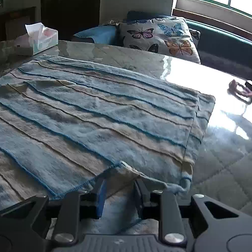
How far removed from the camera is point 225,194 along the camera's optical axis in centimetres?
18.1

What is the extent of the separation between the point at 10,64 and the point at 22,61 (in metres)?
0.035

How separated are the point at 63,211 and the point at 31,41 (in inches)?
20.69

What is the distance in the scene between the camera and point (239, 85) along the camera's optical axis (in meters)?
0.415

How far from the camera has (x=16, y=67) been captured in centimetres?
40.7

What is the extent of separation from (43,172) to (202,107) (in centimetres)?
27.4

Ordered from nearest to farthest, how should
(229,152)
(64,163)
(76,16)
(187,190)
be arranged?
(187,190) → (64,163) → (229,152) → (76,16)

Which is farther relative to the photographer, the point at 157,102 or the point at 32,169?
the point at 157,102

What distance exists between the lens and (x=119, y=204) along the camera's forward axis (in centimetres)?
15.7

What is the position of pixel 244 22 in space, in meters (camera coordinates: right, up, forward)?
(1.532, 1.361, 1.797)

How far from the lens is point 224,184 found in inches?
7.58

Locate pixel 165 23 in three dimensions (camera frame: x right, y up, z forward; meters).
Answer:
(0.348, 0.903, 1.451)

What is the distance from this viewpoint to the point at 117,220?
0.143m

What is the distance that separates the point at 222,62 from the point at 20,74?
1775mm

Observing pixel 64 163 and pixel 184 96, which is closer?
pixel 64 163

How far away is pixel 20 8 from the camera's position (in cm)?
197.6

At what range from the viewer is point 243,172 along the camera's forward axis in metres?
0.210
